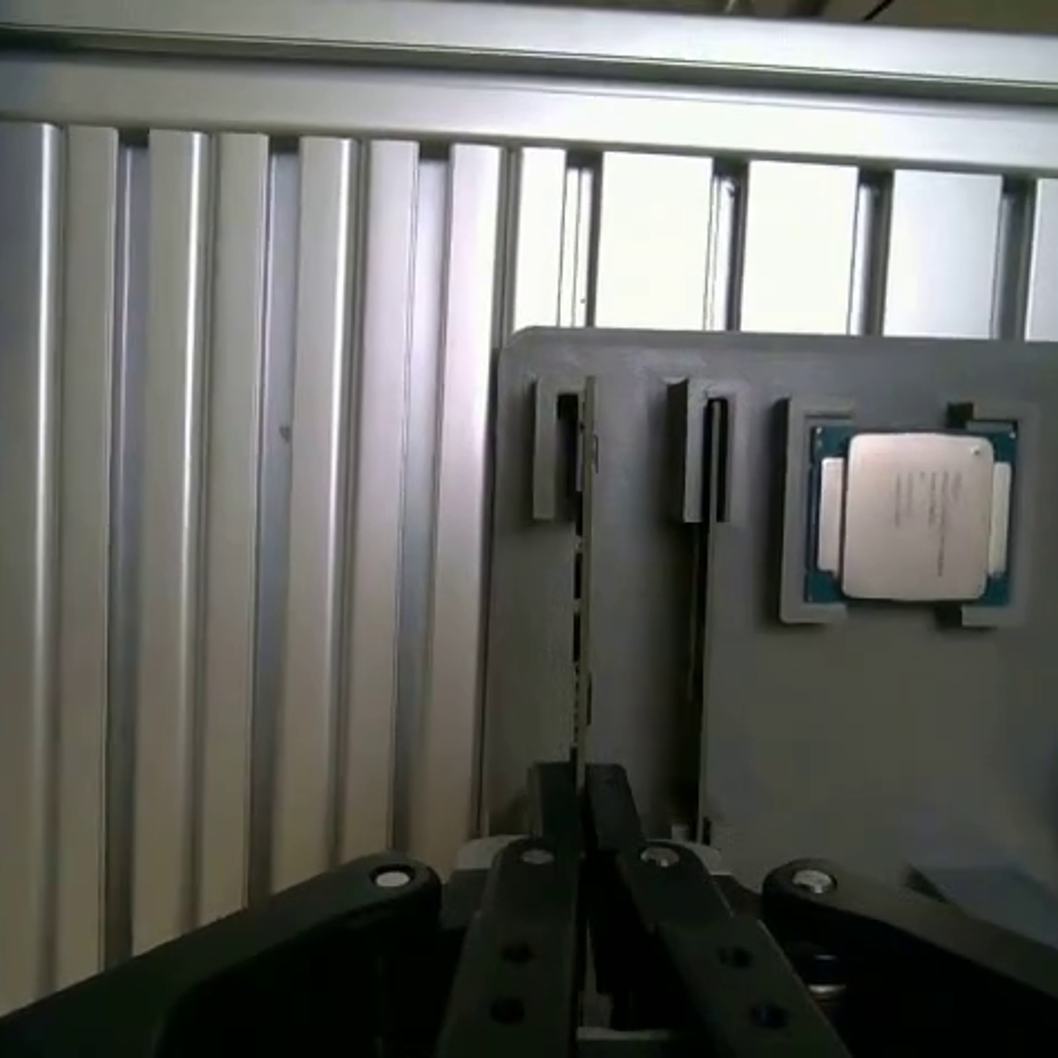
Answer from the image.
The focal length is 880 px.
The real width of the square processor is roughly 51 millimeters.
